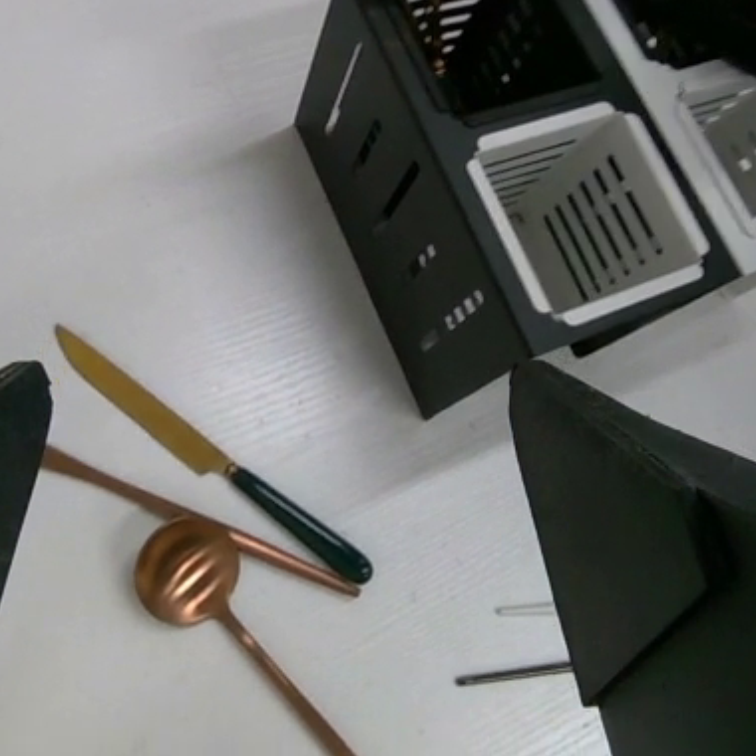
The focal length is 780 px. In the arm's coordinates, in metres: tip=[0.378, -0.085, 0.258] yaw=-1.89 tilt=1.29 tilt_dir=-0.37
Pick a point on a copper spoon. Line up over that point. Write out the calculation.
Copper spoon: at (189, 560)
Spot straight below the gripper: (213, 517)
Offset right in the picture ≈ -0.010 m
Offset up in the picture ≈ -0.019 m
Picture right, in the arm's axes = (cos(yaw), sin(yaw)) = (cos(-1.89), sin(-1.89)) = (-0.314, -0.949)
Picture up, in the arm's axes = (-sin(yaw), cos(yaw)) = (0.949, -0.314)
Move = offset right × picture right + offset up × picture up = -0.010 × (-0.314, -0.949) + (-0.019) × (0.949, -0.314) = (-0.015, 0.015) m
Goal = tip + move = (0.378, -0.085) + (-0.015, 0.015) = (0.363, -0.070) m
Distance to move = √((-0.015)² + 0.015²) = 0.021 m
Lined up already (within 0.02 m)? 0.021 ≥ 0.02, so no
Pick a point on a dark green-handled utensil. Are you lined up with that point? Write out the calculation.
Dark green-handled utensil: at (182, 440)
Spot straight below the gripper: (213, 517)
Offset right in the picture ≈ -0.016 m
Offset up in the picture ≈ 0.039 m
Picture right, in the arm's axes = (cos(yaw), sin(yaw)) = (cos(-1.89), sin(-1.89)) = (-0.314, -0.949)
Picture up, in the arm's axes = (-sin(yaw), cos(yaw)) = (0.949, -0.314)
Move = offset right × picture right + offset up × picture up = -0.016 × (-0.314, -0.949) + 0.039 × (0.949, -0.314) = (0.042, 0.003) m
Goal = tip + move = (0.378, -0.085) + (0.042, 0.003) = (0.420, -0.082) m
Distance to move = √(0.042² + 0.003²) = 0.042 m
Lined up (within 0.02 m)? 0.042 ≥ 0.02, so no
